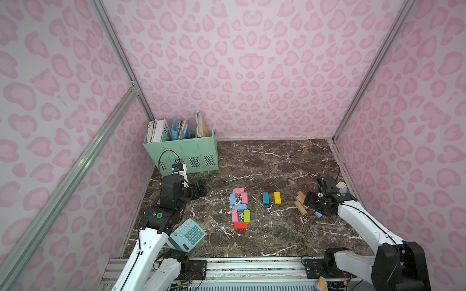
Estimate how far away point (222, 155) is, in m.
1.158
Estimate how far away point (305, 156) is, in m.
1.147
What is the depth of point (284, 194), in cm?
97.9
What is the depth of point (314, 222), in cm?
88.2
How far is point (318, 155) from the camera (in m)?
1.152
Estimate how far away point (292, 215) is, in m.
0.903
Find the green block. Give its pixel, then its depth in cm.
(246, 213), 90.3 cm
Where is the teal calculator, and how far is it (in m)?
(187, 236), 0.820 m
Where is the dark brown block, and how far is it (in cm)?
(267, 188), 99.3 cm
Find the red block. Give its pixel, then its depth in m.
(238, 225), 0.867 m
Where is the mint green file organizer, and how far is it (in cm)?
(199, 154), 95.4 cm
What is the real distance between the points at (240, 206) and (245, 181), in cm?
15.8
